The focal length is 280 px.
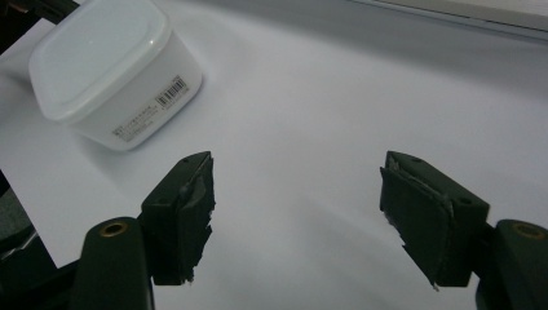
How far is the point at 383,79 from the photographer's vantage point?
0.198 meters

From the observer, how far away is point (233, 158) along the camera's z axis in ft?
0.684

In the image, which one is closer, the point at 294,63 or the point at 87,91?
the point at 87,91

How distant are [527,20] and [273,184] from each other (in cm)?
18.6

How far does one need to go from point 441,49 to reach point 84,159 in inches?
12.15

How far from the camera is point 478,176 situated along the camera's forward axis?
15.4 cm

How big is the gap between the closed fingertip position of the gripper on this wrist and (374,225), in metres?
0.076

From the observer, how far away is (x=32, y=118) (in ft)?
1.027

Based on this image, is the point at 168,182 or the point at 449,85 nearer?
the point at 168,182

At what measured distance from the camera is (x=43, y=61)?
221mm

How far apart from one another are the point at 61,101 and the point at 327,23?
0.689ft

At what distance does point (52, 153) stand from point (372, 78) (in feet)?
1.001

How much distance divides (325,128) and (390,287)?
0.341 feet

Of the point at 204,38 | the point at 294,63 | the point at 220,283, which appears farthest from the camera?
the point at 204,38

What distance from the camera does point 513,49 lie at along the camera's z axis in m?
0.177

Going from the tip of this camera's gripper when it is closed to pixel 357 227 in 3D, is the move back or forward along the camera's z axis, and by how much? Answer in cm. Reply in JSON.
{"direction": "forward", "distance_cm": 5.0}

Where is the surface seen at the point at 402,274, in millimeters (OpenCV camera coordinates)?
(67, 63, 146)

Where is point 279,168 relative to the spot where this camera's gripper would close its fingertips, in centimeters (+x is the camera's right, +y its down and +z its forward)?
(-0.5, 0.3, 8.1)

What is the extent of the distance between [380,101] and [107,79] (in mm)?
184

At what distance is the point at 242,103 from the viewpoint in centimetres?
22.8

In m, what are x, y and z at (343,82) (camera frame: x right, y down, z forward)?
(0.051, -0.054, 0.207)

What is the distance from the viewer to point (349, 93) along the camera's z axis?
0.201 meters

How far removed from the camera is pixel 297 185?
184mm

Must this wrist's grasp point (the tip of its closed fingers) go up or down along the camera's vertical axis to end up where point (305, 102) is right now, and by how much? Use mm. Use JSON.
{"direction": "up", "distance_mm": 45}

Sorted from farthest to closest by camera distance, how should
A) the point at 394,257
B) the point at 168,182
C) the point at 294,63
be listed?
1. the point at 294,63
2. the point at 394,257
3. the point at 168,182

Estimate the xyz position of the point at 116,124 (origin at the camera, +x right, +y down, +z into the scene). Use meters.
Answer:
(-0.119, -0.023, 0.212)
